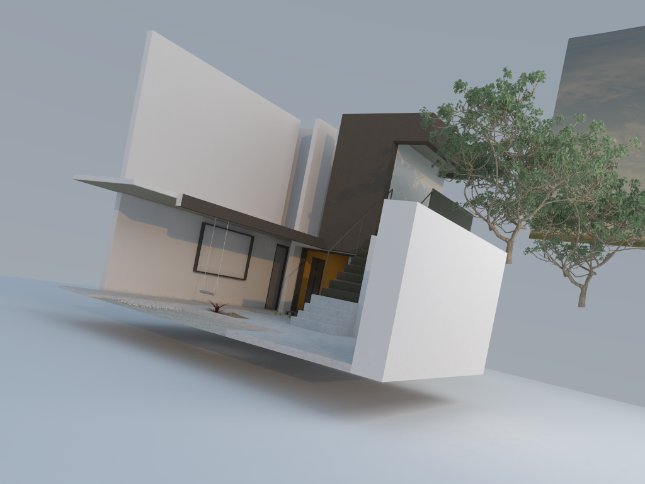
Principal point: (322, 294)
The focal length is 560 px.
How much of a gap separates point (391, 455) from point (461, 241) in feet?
12.4

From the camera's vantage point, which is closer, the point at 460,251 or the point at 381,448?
the point at 381,448

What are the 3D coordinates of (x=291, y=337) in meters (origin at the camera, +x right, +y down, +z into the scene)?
(-0.52, 0.73, 9.43)

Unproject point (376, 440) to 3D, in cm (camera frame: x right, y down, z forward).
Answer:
(65, 176, 674)

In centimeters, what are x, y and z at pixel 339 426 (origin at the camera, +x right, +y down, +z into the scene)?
(21, 167, 703)

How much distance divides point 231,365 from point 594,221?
12905 millimetres

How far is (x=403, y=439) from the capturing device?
7.03 meters

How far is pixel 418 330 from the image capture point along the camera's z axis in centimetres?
782

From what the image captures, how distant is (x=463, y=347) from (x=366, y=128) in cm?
775

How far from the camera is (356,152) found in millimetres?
15047

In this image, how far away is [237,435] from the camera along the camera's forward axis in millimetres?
5845

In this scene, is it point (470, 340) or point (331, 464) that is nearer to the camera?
point (331, 464)

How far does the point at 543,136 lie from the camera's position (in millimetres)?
11663

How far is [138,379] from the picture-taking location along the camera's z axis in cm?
748

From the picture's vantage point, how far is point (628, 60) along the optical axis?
73.7ft

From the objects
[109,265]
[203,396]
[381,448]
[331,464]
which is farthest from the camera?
[109,265]

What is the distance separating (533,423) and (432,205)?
20.8 ft

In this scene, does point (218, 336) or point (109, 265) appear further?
point (218, 336)

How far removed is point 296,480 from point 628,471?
17.7 ft

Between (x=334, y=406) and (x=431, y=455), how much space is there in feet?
6.64

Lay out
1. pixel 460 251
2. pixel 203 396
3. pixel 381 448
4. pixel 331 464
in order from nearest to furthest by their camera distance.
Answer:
pixel 331 464 < pixel 381 448 < pixel 203 396 < pixel 460 251

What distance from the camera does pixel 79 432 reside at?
500 centimetres

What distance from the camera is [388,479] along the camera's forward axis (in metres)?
5.35
